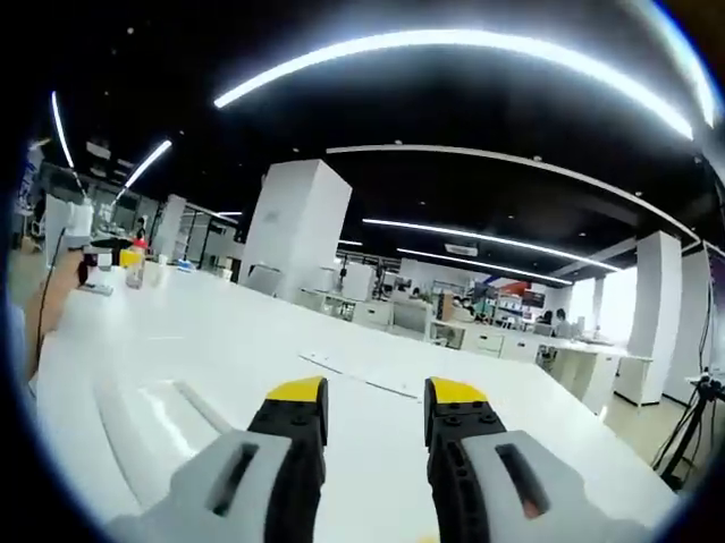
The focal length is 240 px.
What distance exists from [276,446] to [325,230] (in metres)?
3.719

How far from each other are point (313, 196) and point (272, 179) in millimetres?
955

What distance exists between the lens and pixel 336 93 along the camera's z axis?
6.802ft

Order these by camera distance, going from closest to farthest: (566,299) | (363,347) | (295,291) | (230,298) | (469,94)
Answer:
(363,347) < (230,298) < (469,94) < (295,291) < (566,299)

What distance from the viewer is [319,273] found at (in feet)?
9.952

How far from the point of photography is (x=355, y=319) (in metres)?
2.596

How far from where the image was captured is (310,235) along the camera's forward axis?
3368 millimetres

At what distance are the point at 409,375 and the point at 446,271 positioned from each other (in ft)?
14.662

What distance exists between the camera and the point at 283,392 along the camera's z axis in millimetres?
82

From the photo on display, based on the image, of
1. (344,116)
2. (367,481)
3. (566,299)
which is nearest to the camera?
(367,481)

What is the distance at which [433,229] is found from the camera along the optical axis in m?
4.646

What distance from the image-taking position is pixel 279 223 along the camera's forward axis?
3.295 metres

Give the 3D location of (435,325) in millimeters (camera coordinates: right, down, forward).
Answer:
(700, 528, 2203)

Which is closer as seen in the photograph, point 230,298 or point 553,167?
point 230,298

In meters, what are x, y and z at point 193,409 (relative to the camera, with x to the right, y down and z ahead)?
(-0.225, 0.177, 0.215)

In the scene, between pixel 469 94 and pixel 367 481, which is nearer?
pixel 367 481

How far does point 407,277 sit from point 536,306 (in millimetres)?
3007

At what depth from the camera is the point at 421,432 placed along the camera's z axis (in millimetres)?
307

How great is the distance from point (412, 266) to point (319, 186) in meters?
2.626

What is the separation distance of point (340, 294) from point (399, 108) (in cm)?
226.0

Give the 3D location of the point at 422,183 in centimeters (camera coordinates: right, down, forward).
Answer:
(92.6, -139.1, 348.4)

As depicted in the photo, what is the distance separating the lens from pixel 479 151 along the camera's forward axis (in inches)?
87.26

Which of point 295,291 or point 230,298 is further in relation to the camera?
point 295,291
